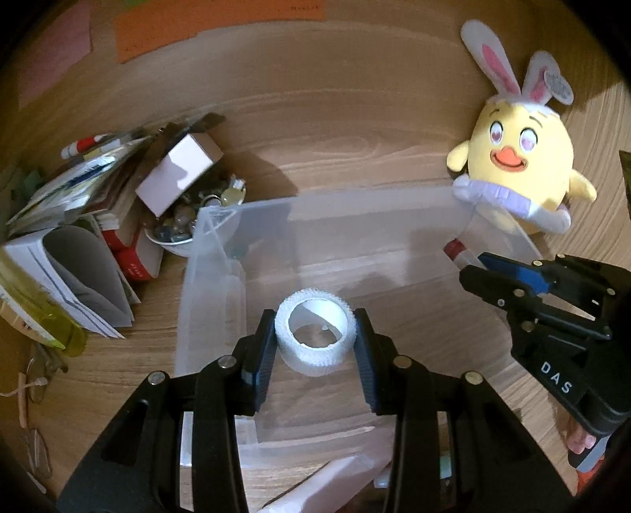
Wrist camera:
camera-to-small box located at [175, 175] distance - 16.7 centimetres
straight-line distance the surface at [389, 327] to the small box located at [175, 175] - 21.5 centimetres
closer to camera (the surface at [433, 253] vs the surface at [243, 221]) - the surface at [243, 221]
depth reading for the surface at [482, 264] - 14.0 centimetres
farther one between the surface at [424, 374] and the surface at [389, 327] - the surface at [389, 327]
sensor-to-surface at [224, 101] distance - 19.5 centimetres
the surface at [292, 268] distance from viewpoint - 22.3 centimetres
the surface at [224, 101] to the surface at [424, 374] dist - 26.4 centimetres
